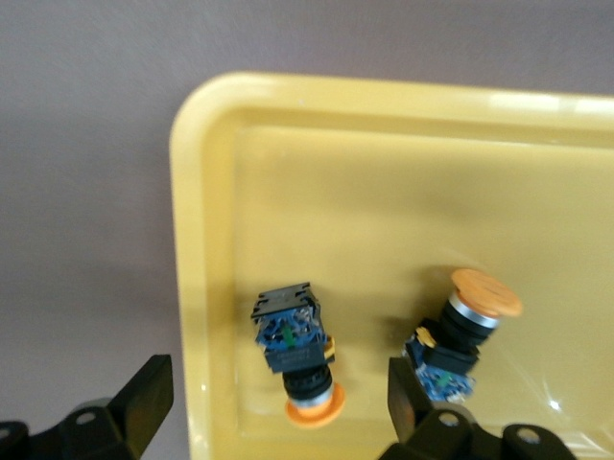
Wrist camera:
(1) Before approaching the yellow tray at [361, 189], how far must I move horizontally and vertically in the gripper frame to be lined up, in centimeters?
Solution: 4.0 centimeters to the right, 7.8 centimeters up
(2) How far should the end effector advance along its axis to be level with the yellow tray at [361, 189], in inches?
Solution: about 2.0 inches
